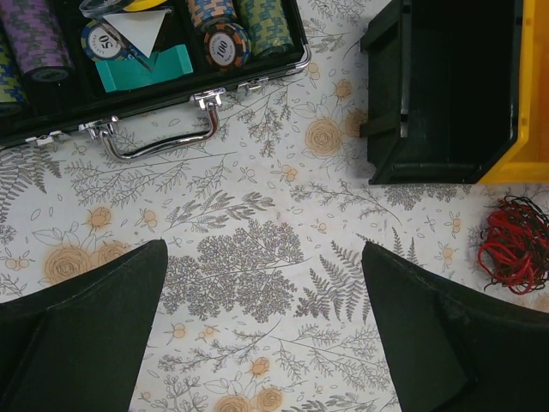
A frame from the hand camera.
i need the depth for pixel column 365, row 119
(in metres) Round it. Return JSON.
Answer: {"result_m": 0.36}
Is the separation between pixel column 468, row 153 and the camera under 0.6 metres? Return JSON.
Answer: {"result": true}
